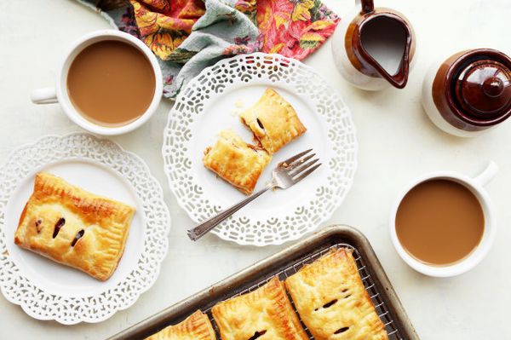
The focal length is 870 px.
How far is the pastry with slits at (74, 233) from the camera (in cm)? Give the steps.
Edges: (24, 206), (125, 247)
Physical span ~ 11.5 cm
Span in the image = sqrt((125 - 24)**2 + (247 - 206)**2) = 109 px
Depth = focal length * physical span / span in the image = 870 * 11.5 / 109 = 91.8 cm
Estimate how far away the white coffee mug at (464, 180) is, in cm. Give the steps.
Edges: (443, 171), (443, 277)
Physical span ~ 11.1 cm
Span in the image = 277 - 171 = 106 px
Depth = focal length * physical span / span in the image = 870 * 11.1 / 106 = 91.1 cm
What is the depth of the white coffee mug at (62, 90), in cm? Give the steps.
Edges: (143, 43), (74, 123)
Physical span ~ 10.8 cm
Span in the image = sqrt((143 - 74)**2 + (123 - 43)**2) = 106 px
Depth = focal length * physical span / span in the image = 870 * 10.8 / 106 = 88.6 cm
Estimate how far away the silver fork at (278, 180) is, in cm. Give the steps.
Edges: (188, 235), (315, 155)
Physical span ~ 16.2 cm
Span in the image = sqrt((315 - 188)**2 + (235 - 155)**2) = 150 px
Depth = focal length * physical span / span in the image = 870 * 16.2 / 150 = 94.0 cm
